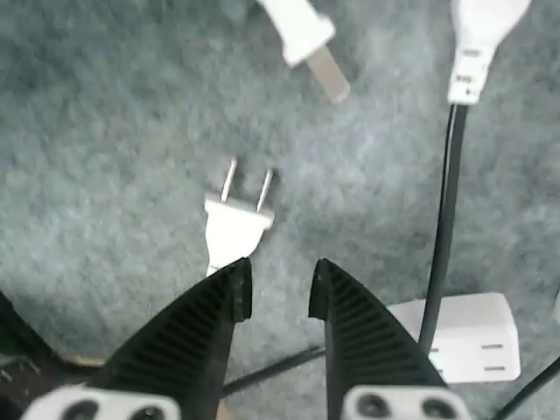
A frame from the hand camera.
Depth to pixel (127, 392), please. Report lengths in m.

0.074m.

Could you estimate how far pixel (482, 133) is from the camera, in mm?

Approximately 130mm.

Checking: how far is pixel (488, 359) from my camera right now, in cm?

Roughly 14.5cm.

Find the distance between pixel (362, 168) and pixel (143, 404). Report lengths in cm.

roughly 9.7cm

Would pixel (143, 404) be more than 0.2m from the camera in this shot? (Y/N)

N

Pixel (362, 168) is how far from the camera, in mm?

About 136mm.

